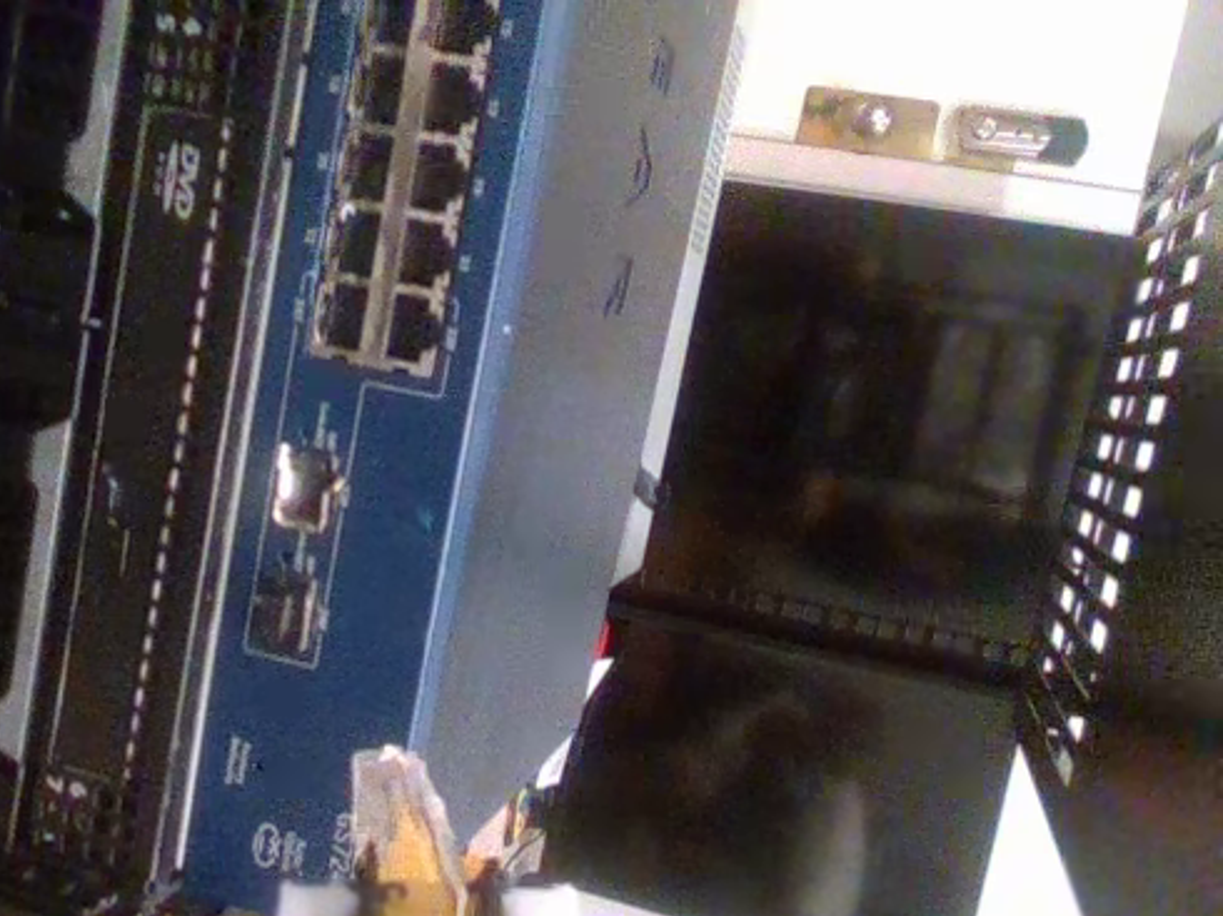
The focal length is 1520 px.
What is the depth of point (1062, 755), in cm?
52.8
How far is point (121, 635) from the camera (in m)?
0.309
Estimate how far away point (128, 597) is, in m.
0.307
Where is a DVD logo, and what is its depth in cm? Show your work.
Location: (183, 163)
Edge pixels: (172, 212), (181, 142)
Size in the image = √((181 − 172)² + (212 − 142)²) = 71 px
Real size ≈ 1.3 cm
Distance from the camera = focal length × real size ÷ size in the image = 1520 × 1.3 ÷ 71 = 27.8 cm
